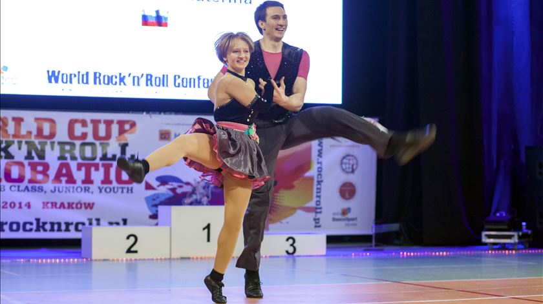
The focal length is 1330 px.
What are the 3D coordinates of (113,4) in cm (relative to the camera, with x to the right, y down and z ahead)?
(-138, -129, 1163)

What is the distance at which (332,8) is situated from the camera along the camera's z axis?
12.7 metres

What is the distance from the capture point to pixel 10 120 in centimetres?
1145

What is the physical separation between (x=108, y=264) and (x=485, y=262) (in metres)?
2.92

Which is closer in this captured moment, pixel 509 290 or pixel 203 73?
pixel 509 290

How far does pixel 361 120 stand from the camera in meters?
6.23

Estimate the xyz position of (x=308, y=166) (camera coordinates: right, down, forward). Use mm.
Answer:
(360, 144, 12853)

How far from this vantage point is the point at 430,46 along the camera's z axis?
1345 centimetres

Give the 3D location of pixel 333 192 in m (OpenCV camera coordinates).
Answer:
(0.61, 0.40, 12.99)

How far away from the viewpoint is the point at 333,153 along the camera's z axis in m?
13.0

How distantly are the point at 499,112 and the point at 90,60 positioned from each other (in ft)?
14.8

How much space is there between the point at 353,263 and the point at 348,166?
10.3 feet

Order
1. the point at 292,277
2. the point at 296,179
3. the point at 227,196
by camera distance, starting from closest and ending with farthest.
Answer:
1. the point at 227,196
2. the point at 292,277
3. the point at 296,179

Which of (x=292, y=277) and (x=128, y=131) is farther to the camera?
(x=128, y=131)

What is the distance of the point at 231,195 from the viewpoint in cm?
597

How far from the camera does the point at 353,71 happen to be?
14.2 metres

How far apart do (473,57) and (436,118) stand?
77cm

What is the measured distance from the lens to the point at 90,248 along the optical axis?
1038cm

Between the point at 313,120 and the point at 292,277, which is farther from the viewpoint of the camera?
the point at 292,277

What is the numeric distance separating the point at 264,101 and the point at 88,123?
230 inches

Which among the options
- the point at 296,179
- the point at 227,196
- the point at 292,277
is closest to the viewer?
the point at 227,196

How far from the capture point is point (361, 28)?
14.1 meters

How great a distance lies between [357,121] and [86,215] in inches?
235
